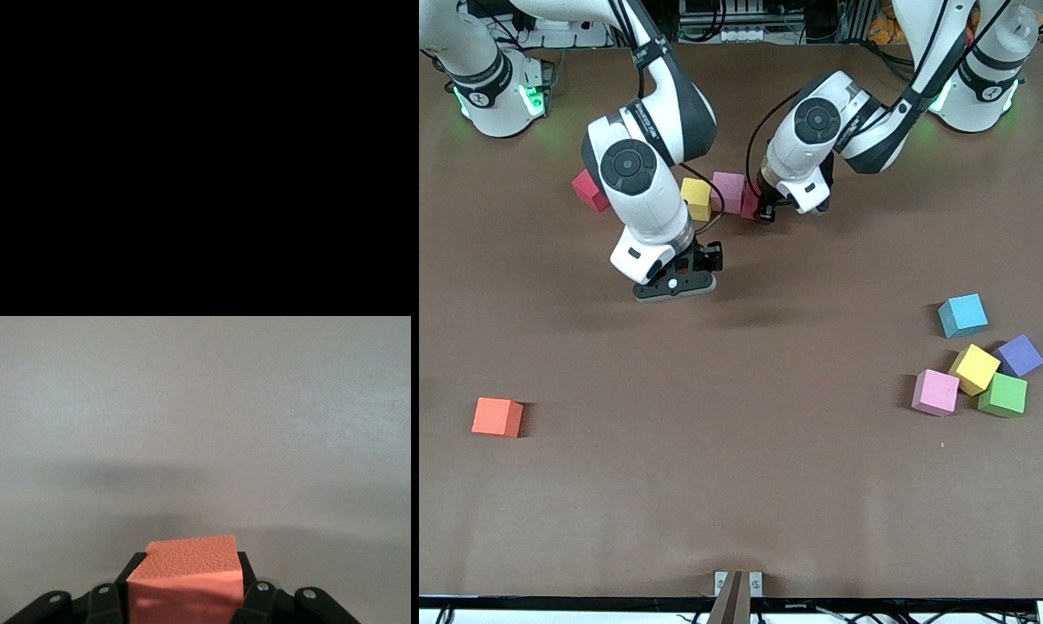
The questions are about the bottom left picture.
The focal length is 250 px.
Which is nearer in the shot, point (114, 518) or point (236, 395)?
point (236, 395)

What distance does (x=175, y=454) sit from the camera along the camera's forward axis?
0.28m

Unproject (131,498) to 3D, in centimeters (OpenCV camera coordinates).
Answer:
(-8.8, 3.2, 28.8)

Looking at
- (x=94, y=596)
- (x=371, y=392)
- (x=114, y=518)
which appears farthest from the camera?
(x=114, y=518)

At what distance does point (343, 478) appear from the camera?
255 millimetres

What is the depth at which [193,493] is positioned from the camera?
0.28m

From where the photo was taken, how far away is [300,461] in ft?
0.85

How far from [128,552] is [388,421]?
315 mm

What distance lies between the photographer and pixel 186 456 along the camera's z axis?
0.901ft

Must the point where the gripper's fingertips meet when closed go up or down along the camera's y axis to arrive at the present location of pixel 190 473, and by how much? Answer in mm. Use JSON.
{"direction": "up", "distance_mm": 57}

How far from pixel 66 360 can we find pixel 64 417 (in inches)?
2.52

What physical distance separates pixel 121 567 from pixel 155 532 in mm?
63

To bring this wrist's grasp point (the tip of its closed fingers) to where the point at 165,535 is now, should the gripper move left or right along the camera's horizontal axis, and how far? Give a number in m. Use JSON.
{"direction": "left", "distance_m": 0.037}

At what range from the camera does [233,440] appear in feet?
0.87

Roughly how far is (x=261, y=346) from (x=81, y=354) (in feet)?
0.66

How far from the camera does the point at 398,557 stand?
255 millimetres

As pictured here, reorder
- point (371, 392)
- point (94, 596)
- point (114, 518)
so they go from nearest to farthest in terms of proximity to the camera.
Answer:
point (94, 596) → point (371, 392) → point (114, 518)

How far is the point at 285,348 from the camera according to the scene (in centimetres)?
25.1

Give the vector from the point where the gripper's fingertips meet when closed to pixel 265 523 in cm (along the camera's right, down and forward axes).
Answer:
(7.5, -0.3, 10.5)

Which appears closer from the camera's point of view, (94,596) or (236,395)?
(94,596)

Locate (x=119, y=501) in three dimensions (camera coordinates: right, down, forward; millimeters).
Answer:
(-102, 36, 291)

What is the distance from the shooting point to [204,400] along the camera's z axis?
0.876ft

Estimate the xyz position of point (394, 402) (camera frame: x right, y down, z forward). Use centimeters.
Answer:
(18.5, -6.8, 24.2)

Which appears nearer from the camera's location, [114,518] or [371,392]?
[371,392]

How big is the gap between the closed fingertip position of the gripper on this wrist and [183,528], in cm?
12.0

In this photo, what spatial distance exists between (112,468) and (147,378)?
0.362 feet

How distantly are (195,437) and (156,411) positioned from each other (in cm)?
5.2
